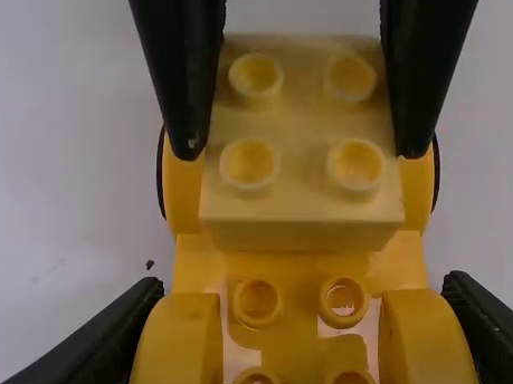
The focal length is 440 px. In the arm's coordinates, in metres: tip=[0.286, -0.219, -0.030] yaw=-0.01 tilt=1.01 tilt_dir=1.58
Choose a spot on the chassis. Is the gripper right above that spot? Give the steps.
Chassis: at (312, 362)
Going straight down, the gripper lands at: (303, 300)
Error right in the image ≈ 0.002 m
Error up in the image ≈ -0.013 m
Image right, in the arm's axes = (cos(yaw), sin(yaw)) = (cos(-0.01), sin(-0.01)) = (1.000, -0.010)
Image up, in the arm's axes = (-sin(yaw), cos(yaw)) = (0.010, 1.000)
Move = error right × image right + error up × image up = 0.002 × (1.000, -0.010) + (-0.013) × (0.010, 1.000) = (0.002, -0.013) m
New position = tip + move = (0.286, -0.219) + (0.002, -0.013) = (0.288, -0.232) m
Length of the move = √(0.002² + (-0.013)²) = 0.013 m
Lined up (within 0.02 m)? 0.013 < 0.02, so yes
